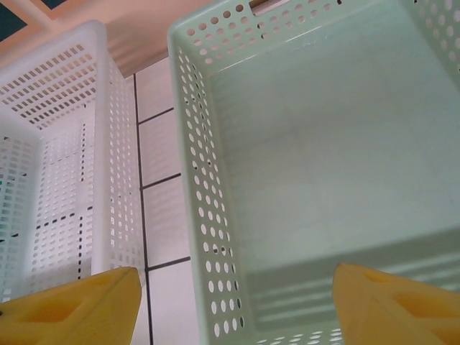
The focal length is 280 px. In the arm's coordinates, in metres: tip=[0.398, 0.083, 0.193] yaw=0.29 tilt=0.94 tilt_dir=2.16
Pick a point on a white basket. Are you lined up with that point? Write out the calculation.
White basket: pixel (69, 172)
Where the gripper would land if lowered straight down: (312, 293)
Offset right in the picture: about -0.324 m
Offset up in the picture: about 0.169 m
Picture right, in the arm's axes = (cos(yaw), sin(yaw)) = (cos(0.29), sin(0.29)) = (0.958, 0.286)
Picture up, in the arm's axes = (-sin(yaw), cos(yaw)) = (-0.286, 0.958)
Move = offset right * picture right + offset up * picture up = -0.324 * (0.958, 0.286) + 0.169 * (-0.286, 0.958) = (-0.359, 0.069) m
New position = tip + move = (0.398, 0.083) + (-0.359, 0.069) = (0.039, 0.152) m
Distance to move = sqrt((-0.359)^2 + 0.069^2) = 0.366 m
Lined up (within 0.02 m)? 0.366 >= 0.02, so no
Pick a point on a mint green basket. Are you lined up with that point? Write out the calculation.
Mint green basket: pixel (318, 111)
Where the gripper would land if lowered straight down: (312, 293)
Offset right in the picture: about 0.030 m
Offset up in the picture: about 0.178 m
Picture right, in the arm's axes = (cos(yaw), sin(yaw)) = (cos(0.29), sin(0.29)) = (0.958, 0.286)
Picture up, in the arm's axes = (-sin(yaw), cos(yaw)) = (-0.286, 0.958)
Move = offset right * picture right + offset up * picture up = 0.030 * (0.958, 0.286) + 0.178 * (-0.286, 0.958) = (-0.022, 0.179) m
New position = tip + move = (0.398, 0.083) + (-0.022, 0.179) = (0.376, 0.262) m
Distance to move = sqrt((-0.022)^2 + 0.179^2) = 0.180 m
Lined up (within 0.02 m)? 0.180 >= 0.02, so no
